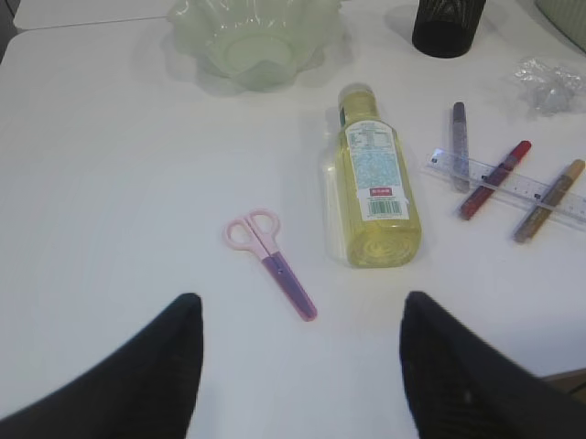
Determine whether the yellow bottle seen at 374,178 is narrower than 4 centimetres. Format: JSON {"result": false}
Which is closer: the green plate seen at 252,37, the yellow bottle seen at 374,178? Format: JSON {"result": "yellow bottle"}
